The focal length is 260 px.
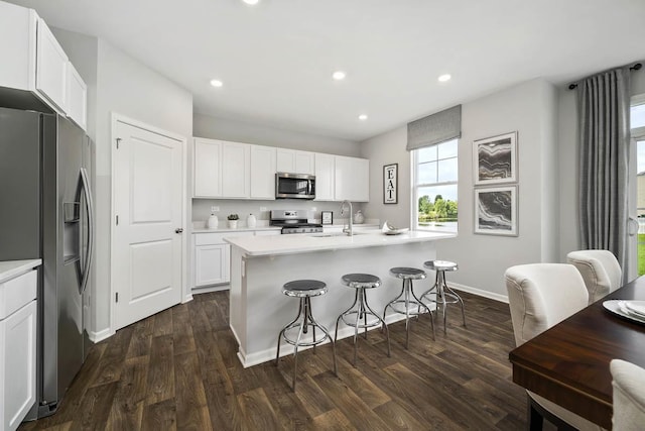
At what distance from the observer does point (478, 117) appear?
12.2 ft

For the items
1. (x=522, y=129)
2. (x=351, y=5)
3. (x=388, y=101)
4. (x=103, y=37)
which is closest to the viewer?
(x=351, y=5)

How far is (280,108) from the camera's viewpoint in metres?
4.12

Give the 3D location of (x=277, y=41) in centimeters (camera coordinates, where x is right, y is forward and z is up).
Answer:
(-42, 249, 163)

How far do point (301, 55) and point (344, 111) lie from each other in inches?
64.6

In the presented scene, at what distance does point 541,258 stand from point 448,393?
2341mm

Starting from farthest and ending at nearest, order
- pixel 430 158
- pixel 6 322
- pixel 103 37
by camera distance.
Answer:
pixel 430 158
pixel 103 37
pixel 6 322

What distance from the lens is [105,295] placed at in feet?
8.34

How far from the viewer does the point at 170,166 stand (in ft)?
10.5

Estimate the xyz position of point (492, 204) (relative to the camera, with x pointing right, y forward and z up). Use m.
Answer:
(2.28, 3.56, 0.15)

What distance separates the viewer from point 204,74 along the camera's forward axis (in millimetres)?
3076

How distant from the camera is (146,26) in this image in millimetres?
2305

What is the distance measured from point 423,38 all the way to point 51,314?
11.4ft

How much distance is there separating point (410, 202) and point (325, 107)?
2239 mm

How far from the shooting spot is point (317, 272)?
7.92ft

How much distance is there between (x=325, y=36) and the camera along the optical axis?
2416 millimetres

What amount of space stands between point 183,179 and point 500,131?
416cm

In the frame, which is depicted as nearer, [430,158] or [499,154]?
[499,154]

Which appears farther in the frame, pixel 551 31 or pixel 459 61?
pixel 459 61

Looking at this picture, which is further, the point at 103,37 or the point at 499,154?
the point at 499,154

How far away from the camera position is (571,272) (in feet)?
4.54

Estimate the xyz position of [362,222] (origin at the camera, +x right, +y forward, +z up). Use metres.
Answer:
(0.88, 5.85, -0.16)

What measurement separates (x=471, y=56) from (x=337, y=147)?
3.38 m
